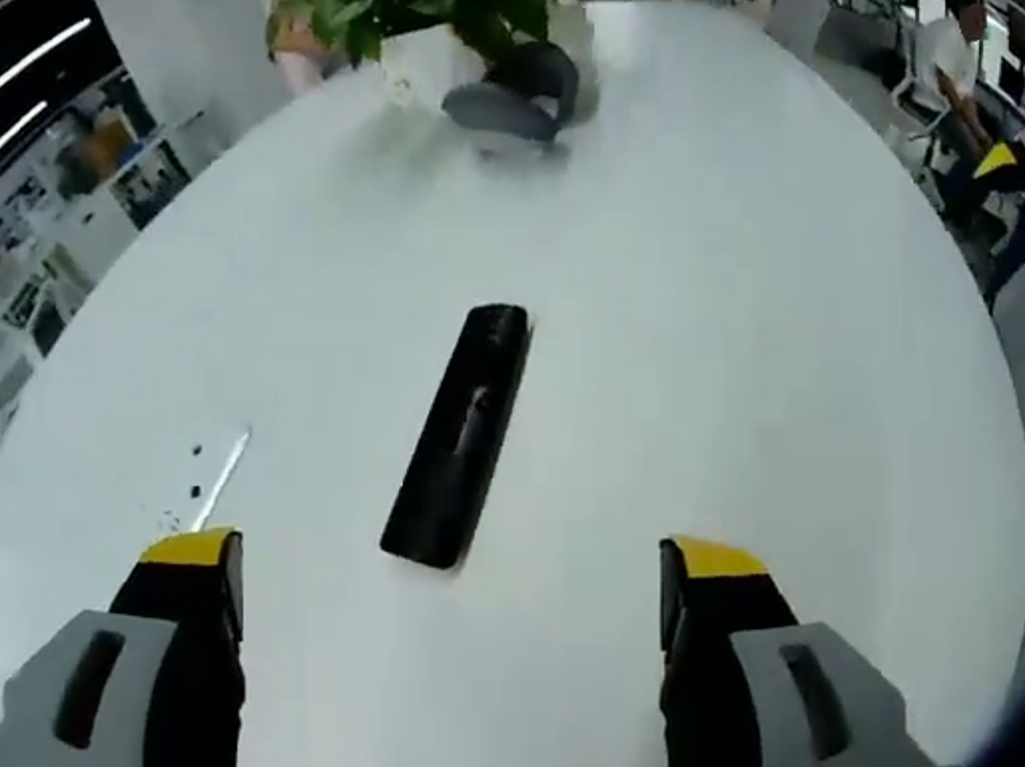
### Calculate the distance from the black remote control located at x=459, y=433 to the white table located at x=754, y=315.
19.2 cm

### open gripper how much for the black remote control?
4.1 cm

